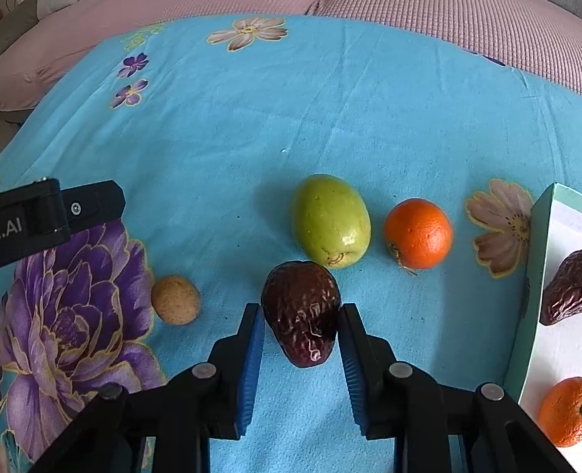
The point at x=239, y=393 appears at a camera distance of 7.3 cm.
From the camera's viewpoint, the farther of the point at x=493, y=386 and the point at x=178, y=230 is the point at x=178, y=230.
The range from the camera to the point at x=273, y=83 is 23.4 cm.
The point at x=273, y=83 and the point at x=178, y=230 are 14.4 cm apart.
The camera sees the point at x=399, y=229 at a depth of 14.3 cm.
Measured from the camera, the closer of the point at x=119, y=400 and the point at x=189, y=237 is the point at x=119, y=400.
